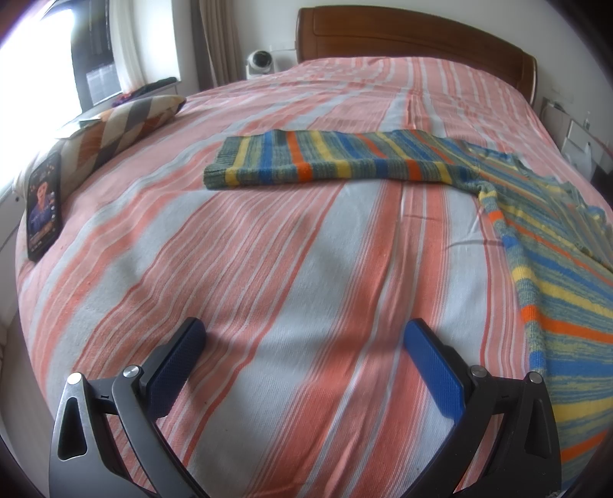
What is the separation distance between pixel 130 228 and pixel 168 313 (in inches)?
3.63

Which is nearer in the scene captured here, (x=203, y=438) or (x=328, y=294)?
(x=203, y=438)

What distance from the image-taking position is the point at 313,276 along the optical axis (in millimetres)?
114

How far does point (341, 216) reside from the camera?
0.470 feet

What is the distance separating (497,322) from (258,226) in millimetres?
145

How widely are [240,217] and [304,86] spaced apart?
0.584 metres

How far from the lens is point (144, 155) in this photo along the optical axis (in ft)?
0.829

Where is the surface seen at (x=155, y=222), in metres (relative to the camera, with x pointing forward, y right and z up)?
(0.146, -0.107, 0.025)

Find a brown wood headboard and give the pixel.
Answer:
(414, 34)

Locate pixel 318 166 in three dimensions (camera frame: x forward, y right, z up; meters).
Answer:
(0.173, 0.011, 0.070)

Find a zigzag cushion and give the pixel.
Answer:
(114, 130)

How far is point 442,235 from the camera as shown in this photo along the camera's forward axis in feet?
0.426

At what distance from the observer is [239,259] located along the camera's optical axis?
4.82 inches

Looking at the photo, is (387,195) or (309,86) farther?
(309,86)

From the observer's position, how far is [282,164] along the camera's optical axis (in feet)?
0.597

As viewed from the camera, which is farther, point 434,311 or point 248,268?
point 248,268

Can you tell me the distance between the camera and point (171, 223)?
14.5 centimetres

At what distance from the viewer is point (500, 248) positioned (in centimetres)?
12.0

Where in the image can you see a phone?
(44,207)

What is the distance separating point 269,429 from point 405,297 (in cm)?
8.2
